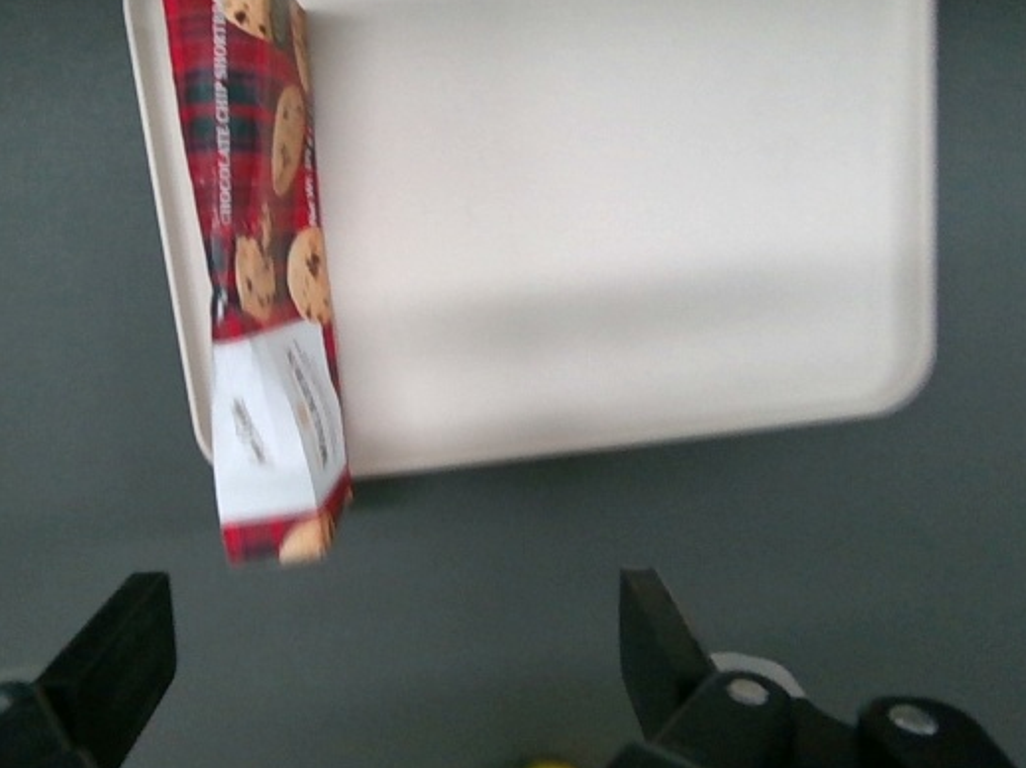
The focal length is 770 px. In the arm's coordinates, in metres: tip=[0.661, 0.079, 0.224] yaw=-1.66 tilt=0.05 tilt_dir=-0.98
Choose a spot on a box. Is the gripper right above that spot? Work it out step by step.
Box: at (258, 238)
Going straight down, the gripper lands at: (403, 372)
Offset right in the picture: about -0.050 m
Offset up in the picture: about 0.069 m
Picture right, in the arm's axes = (cos(yaw), sin(yaw)) = (cos(-1.66), sin(-1.66)) = (-0.089, -0.996)
Picture up, in the arm's axes = (-sin(yaw), cos(yaw)) = (0.996, -0.089)
Move = offset right * picture right + offset up * picture up = -0.050 * (-0.089, -0.996) + 0.069 * (0.996, -0.089) = (0.073, 0.044) m
Target = tip + move = (0.661, 0.079) + (0.073, 0.044) = (0.734, 0.123) m
Length of the move = sqrt(0.073^2 + 0.044^2) = 0.085 m
Lined up (within 0.02 m)? 0.085 >= 0.02, so no
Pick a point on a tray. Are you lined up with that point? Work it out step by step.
Tray: at (640, 179)
Going straight down, the gripper lands at: (403, 372)
Offset right in the picture: about 0.115 m
Offset up in the picture: about 0.094 m
Picture right, in the arm's axes = (cos(yaw), sin(yaw)) = (cos(-1.66), sin(-1.66)) = (-0.089, -0.996)
Picture up, in the arm's axes = (-sin(yaw), cos(yaw)) = (0.996, -0.089)
Move = offset right * picture right + offset up * picture up = 0.115 * (-0.089, -0.996) + 0.094 * (0.996, -0.089) = (0.083, -0.123) m
Target = tip + move = (0.661, 0.079) + (0.083, -0.123) = (0.744, -0.044) m
Length of the move = sqrt(0.083^2 + (-0.123)^2) = 0.148 m
Lined up (within 0.02 m)? 0.148 >= 0.02, so no
